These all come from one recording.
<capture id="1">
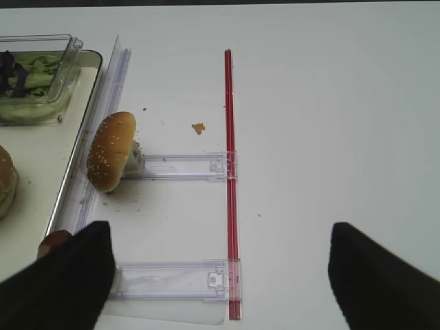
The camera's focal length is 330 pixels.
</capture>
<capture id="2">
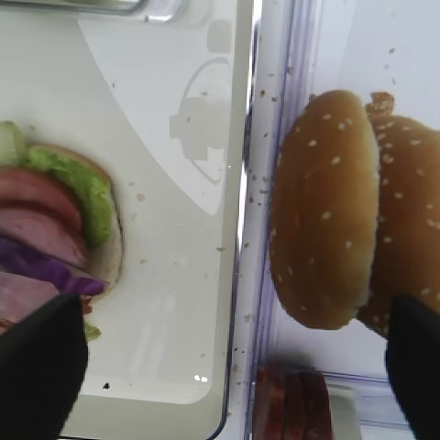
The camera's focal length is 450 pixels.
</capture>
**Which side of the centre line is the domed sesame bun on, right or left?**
right

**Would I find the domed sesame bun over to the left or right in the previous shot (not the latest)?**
left

